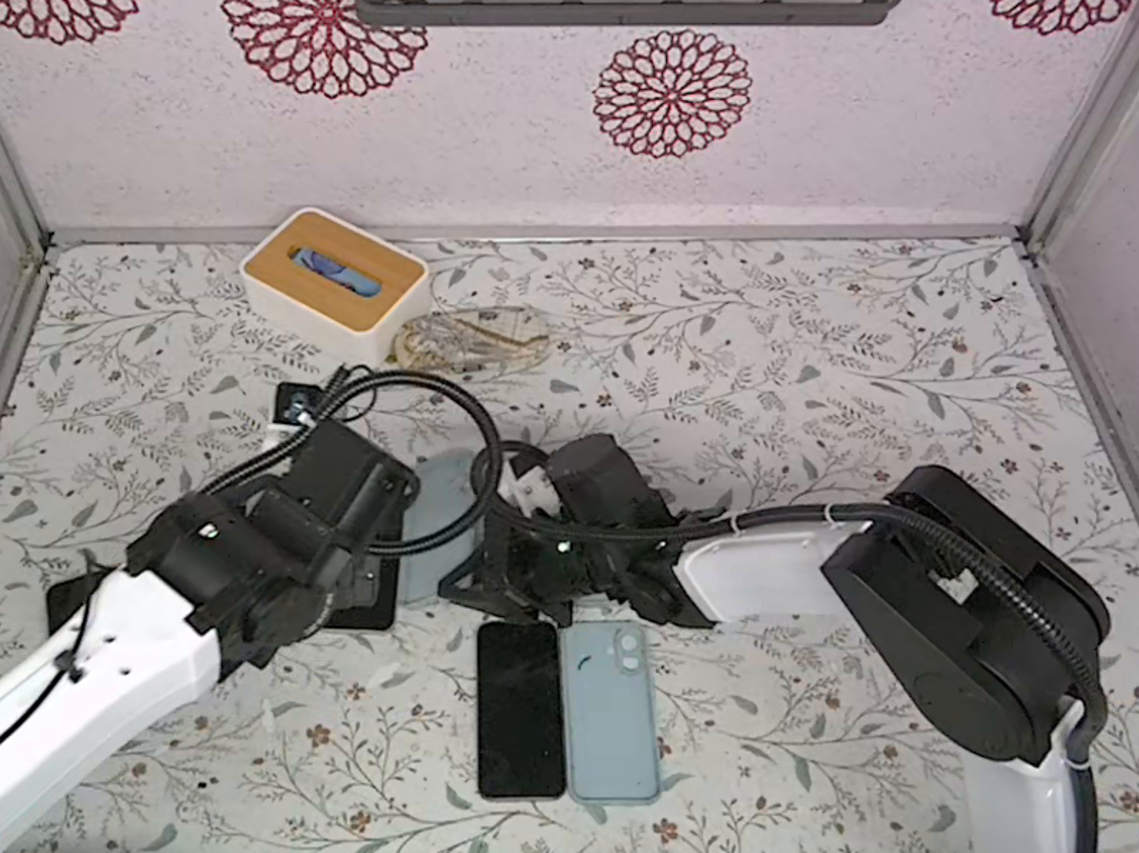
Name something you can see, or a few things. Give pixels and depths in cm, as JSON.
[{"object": "black phone with screen", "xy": [525, 722], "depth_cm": 87.1}, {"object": "white tissue box wooden lid", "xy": [317, 280], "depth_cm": 112.0}]
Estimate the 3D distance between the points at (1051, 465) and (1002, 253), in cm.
29.5
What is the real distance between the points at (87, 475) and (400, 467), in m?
0.535
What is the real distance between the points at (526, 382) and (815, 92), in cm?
44.3
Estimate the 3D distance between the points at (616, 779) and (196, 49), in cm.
79.7
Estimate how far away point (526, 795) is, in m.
0.837
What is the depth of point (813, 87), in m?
1.140
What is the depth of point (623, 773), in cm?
85.4
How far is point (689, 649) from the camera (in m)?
0.924
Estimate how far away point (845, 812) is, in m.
0.842
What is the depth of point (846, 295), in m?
1.191
